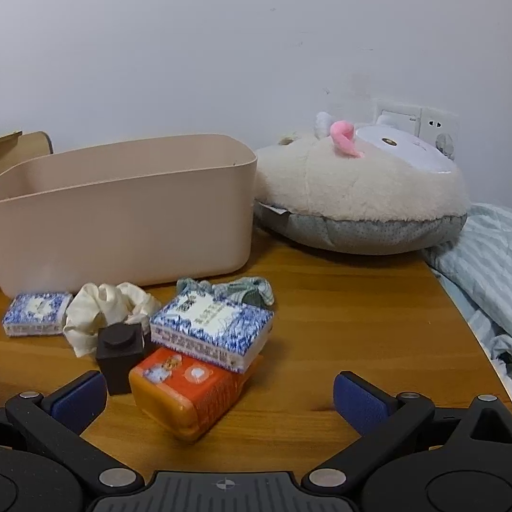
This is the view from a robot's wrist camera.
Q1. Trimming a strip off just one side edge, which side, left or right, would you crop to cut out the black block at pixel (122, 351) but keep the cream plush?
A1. left

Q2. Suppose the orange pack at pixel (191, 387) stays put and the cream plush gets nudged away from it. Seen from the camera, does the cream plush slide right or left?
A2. right

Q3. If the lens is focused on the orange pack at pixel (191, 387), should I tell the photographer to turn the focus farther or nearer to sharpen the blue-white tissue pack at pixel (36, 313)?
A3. farther

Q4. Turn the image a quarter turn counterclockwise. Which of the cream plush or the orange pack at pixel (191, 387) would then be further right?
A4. the orange pack

